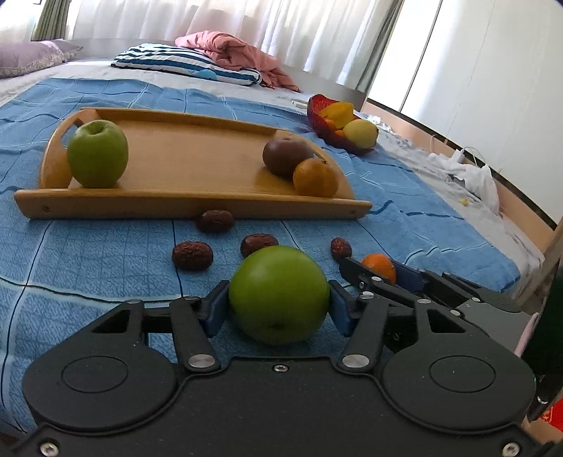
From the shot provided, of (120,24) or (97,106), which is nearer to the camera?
(97,106)

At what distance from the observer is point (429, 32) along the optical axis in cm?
111.3

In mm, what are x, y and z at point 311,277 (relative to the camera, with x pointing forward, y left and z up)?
(124, -15, -27)

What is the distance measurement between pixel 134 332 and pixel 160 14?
1792 millimetres

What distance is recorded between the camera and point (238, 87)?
0.984 meters

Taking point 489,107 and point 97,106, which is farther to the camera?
point 489,107

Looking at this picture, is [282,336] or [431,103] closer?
[282,336]

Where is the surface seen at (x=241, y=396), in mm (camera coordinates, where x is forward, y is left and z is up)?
(48, 9, -39)

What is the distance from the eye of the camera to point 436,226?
0.405 meters

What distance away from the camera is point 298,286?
4.69 inches

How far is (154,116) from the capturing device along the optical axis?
1.171ft

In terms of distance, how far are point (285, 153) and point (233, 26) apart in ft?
5.105

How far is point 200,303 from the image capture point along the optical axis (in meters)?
0.105

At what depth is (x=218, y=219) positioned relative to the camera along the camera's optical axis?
0.209 meters

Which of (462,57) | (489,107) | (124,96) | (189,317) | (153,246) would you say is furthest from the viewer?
(462,57)

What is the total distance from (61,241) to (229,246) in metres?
0.136

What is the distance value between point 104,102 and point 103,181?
0.309m

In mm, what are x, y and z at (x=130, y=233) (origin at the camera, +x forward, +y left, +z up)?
(177, 114, -9)

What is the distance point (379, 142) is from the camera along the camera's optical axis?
876 millimetres

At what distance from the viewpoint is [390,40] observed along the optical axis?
1.442 m

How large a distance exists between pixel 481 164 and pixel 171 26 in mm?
1879

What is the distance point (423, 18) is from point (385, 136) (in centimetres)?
105.3

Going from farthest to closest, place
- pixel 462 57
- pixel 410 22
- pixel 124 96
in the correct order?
1. pixel 410 22
2. pixel 462 57
3. pixel 124 96
